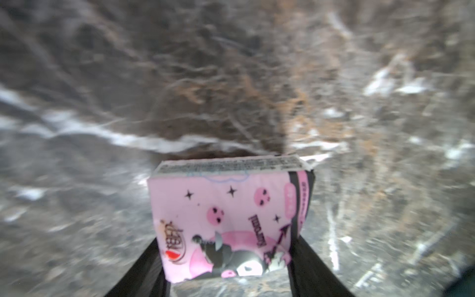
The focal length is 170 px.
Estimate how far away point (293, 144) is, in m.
0.102
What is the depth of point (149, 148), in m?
0.085
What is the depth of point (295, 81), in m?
0.088
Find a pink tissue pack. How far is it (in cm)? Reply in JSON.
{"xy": [230, 207], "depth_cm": 7.1}
